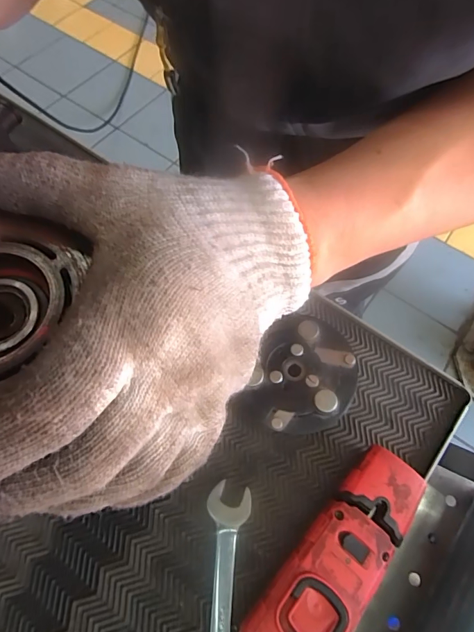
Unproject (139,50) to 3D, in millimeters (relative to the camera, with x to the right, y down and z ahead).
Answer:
(-431, -1187, 1851)

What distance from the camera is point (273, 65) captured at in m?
0.231

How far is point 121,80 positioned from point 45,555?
1921 mm

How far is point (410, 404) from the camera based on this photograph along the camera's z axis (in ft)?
1.107

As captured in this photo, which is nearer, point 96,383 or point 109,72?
point 96,383

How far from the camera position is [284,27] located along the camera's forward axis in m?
0.206

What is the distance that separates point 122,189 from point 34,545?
0.275 m

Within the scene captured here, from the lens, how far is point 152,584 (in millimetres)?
286

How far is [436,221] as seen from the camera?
21.4 centimetres

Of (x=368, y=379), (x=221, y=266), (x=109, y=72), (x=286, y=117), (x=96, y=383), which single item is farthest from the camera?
(x=109, y=72)

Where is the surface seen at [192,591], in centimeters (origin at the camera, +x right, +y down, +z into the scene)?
(-3.0, 19.2, 28.3)

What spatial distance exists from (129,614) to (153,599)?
0.017 meters

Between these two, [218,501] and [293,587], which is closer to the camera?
[293,587]

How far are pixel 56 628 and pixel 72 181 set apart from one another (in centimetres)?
28.7

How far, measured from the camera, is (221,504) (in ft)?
0.998

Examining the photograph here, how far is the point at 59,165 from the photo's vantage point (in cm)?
17.1

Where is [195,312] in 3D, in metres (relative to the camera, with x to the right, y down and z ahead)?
(-0.015, -0.001, 0.149)

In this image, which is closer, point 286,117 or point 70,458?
point 70,458

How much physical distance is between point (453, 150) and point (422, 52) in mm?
50

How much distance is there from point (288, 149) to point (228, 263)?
0.322 metres

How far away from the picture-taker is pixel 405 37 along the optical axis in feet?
0.562

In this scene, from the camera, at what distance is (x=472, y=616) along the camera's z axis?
0.282m

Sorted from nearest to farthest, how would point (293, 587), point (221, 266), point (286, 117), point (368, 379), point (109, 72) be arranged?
point (221, 266) → point (293, 587) → point (286, 117) → point (368, 379) → point (109, 72)
